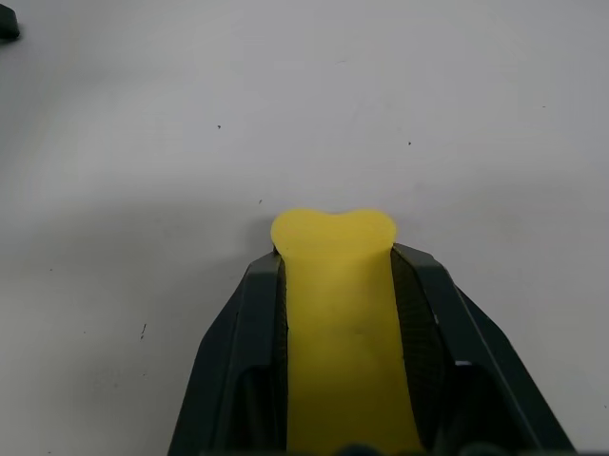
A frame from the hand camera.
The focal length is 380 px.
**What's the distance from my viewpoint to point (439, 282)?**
7.1 cm from the camera.

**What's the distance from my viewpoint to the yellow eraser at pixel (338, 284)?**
9.2 cm from the camera.

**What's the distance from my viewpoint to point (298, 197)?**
12.9 cm from the camera.

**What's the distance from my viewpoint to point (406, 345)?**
7.8 cm from the camera.

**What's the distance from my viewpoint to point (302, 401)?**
7.8 cm from the camera.

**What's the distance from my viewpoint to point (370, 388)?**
8.0 cm from the camera.

